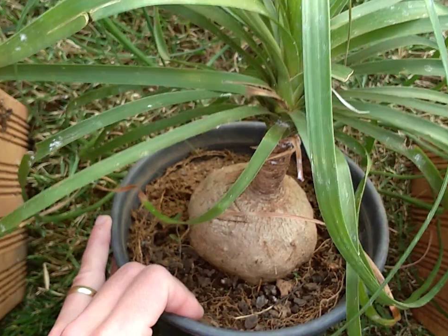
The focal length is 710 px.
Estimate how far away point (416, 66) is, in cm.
46.0
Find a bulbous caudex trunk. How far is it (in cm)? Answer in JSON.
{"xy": [253, 229], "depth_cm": 51.7}
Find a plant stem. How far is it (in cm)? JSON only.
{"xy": [273, 170], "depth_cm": 49.7}
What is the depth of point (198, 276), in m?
0.565
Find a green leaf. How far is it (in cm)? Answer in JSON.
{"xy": [113, 166], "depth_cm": 43.4}
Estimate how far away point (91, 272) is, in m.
0.532
